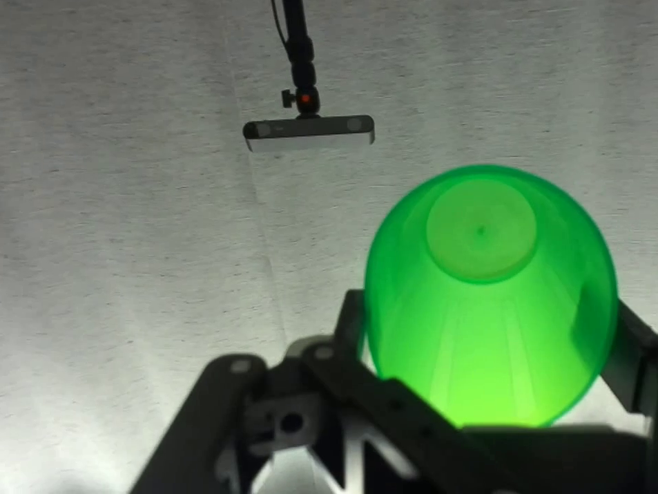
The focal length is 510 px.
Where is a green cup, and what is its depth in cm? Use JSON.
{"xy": [485, 318], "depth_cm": 16.8}
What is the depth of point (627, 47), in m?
0.949
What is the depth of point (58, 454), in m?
1.133
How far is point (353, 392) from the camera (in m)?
0.097
